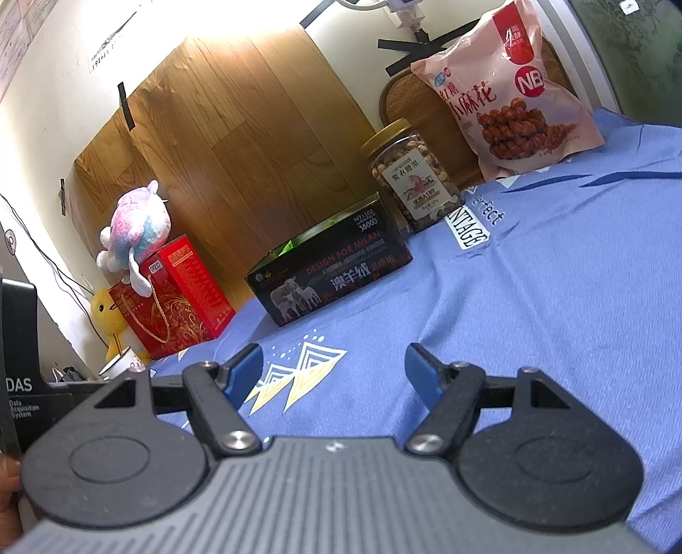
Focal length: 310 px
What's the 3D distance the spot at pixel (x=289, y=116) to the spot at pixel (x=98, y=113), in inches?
~19.1 in
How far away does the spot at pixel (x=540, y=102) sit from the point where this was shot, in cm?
I'd estimate 29.2 cm.
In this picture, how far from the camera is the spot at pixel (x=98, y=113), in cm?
Around 52.1 cm.
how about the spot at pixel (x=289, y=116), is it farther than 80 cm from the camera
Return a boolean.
False
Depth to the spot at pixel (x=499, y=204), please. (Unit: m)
0.326 m.
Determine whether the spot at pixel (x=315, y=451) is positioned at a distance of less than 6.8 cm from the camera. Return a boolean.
True
